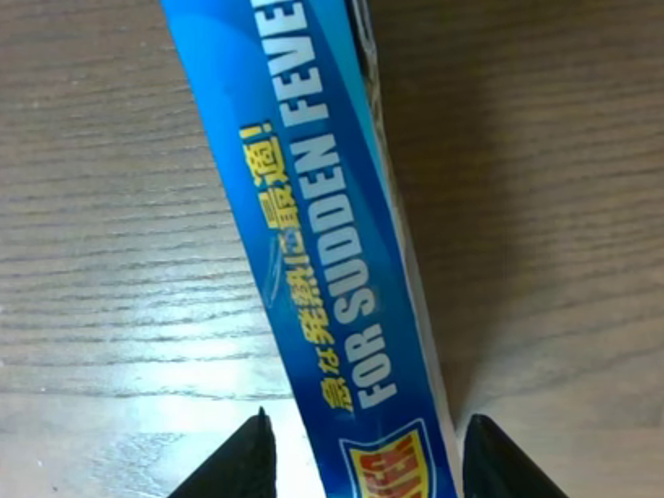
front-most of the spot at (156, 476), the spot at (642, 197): spot at (642, 197)
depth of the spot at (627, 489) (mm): 192
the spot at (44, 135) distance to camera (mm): 182
